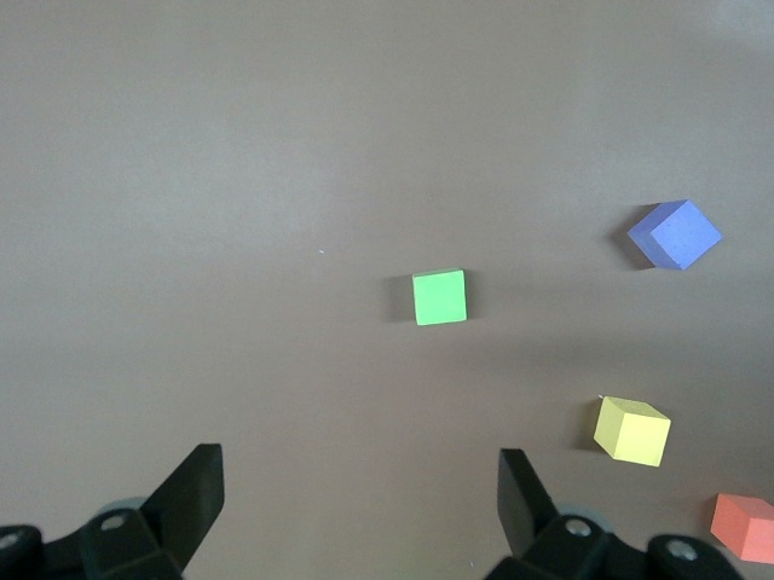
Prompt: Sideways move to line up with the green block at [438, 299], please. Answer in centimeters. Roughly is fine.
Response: 7 cm right.

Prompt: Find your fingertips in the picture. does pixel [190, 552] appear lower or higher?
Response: Lower.

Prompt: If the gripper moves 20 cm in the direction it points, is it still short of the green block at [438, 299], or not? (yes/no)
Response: Yes.

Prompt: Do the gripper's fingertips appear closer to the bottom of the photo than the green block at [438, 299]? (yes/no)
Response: Yes.

